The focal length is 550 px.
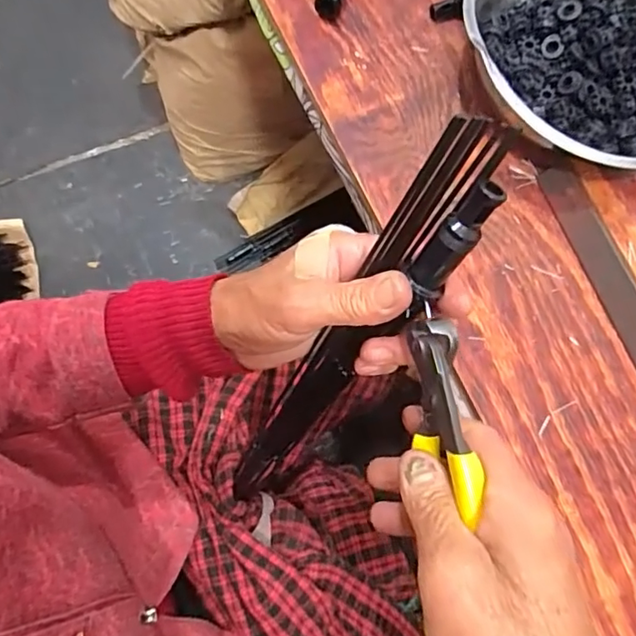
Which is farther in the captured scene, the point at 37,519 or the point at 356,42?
the point at 356,42

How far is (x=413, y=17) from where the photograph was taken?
49.2cm

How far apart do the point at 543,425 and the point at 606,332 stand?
0.297 ft

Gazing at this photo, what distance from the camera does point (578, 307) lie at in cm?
43.0

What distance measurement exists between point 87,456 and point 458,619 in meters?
0.382

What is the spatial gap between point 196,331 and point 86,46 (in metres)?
1.395

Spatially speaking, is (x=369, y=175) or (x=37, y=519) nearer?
(x=37, y=519)

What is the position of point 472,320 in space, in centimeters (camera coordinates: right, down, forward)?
(11.5, 0.0, 42.0)

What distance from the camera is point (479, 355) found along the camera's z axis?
0.417 meters

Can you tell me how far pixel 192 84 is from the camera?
107.0 centimetres

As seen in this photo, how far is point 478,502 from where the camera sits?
0.773 ft

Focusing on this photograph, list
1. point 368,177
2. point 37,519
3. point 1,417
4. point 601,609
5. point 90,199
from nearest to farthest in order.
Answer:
1. point 37,519
2. point 1,417
3. point 601,609
4. point 368,177
5. point 90,199

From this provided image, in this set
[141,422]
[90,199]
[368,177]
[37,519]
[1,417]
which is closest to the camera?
[37,519]

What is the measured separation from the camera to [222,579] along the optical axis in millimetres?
468

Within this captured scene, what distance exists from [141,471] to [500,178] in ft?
1.278

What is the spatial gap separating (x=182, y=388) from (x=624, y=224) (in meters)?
0.369

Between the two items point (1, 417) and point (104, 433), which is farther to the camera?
point (104, 433)

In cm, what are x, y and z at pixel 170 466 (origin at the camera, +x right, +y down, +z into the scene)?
(-13.0, 12.8, 48.9)

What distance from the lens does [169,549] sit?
1.482ft

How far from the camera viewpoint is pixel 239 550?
0.473 m

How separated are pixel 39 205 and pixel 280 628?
1144 millimetres

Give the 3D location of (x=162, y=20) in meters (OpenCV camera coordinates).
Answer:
(-0.283, -0.543, 0.949)

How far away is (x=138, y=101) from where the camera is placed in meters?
1.347
